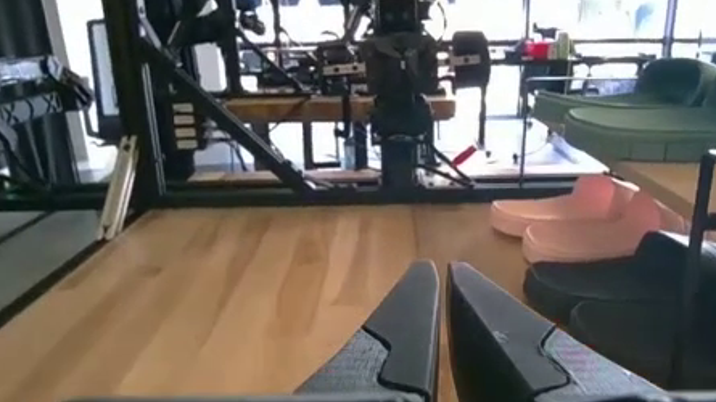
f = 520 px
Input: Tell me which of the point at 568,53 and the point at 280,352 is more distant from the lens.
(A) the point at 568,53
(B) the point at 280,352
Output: (A)
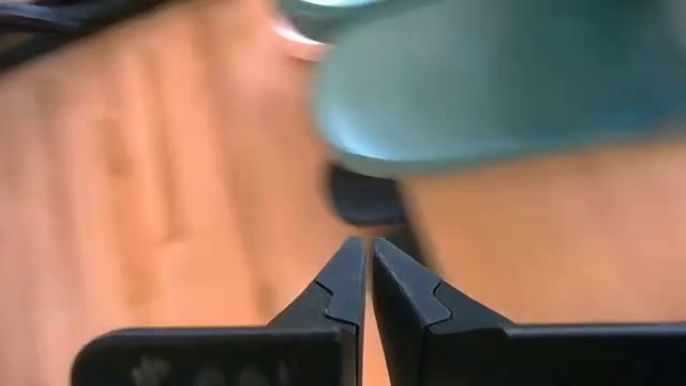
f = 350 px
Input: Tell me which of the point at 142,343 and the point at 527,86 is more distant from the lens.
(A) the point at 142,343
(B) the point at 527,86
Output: (B)
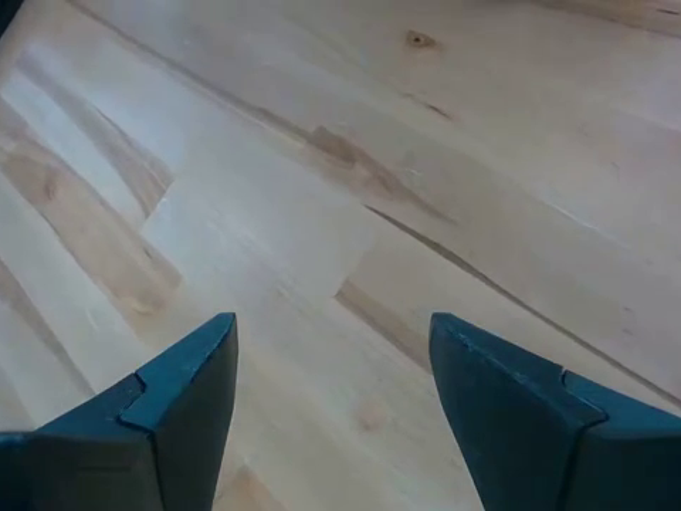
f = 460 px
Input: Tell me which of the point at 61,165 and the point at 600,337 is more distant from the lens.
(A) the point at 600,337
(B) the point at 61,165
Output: (B)
